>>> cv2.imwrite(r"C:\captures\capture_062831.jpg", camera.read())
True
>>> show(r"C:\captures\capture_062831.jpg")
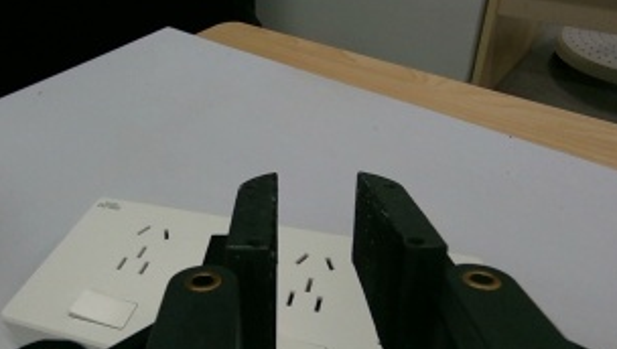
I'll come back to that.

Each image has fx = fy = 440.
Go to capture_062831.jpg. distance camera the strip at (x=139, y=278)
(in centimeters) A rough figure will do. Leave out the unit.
21
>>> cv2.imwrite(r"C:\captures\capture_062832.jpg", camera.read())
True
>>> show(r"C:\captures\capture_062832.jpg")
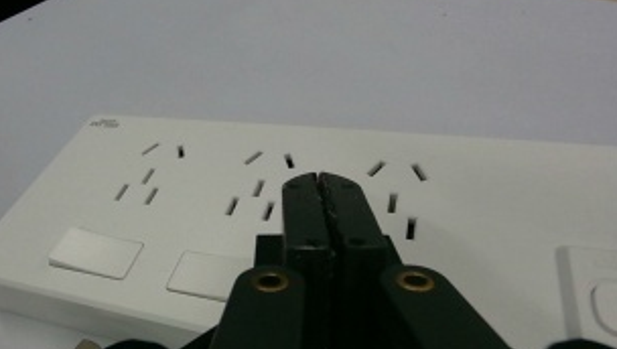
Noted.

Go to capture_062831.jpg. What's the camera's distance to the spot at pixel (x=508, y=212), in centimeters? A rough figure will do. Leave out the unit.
27
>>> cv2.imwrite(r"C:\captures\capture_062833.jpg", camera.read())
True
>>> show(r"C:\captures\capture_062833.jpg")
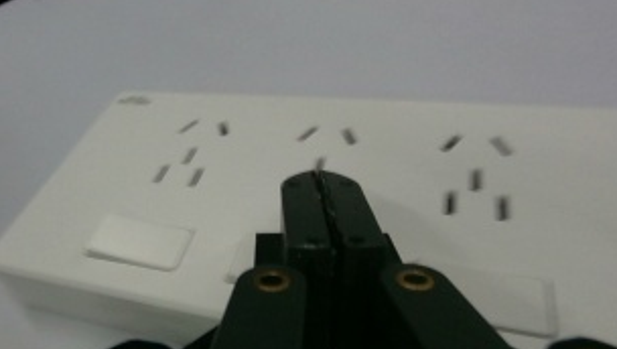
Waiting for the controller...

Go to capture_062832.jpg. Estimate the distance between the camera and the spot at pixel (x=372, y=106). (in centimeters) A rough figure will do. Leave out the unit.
21
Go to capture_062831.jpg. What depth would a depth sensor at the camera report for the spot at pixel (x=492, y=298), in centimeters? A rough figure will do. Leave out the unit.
7
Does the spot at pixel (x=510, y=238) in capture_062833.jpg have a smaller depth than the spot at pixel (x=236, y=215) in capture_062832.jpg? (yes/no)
Yes.
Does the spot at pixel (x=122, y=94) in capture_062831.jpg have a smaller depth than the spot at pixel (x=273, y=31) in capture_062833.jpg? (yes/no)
No.
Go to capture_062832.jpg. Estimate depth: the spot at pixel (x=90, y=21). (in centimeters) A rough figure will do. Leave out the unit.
33
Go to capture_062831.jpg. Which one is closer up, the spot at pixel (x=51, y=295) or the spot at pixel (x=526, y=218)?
spot at pixel (x=51, y=295)
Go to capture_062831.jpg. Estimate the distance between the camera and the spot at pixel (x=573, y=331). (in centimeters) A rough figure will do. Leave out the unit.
21
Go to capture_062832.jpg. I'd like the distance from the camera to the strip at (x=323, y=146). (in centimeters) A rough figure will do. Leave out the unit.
16
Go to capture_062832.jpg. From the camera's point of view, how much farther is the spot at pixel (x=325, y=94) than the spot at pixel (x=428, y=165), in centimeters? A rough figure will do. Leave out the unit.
8
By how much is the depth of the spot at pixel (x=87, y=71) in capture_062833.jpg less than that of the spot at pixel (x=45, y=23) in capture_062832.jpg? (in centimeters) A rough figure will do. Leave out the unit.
10
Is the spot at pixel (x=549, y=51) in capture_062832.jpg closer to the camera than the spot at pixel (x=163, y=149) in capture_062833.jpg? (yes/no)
No.
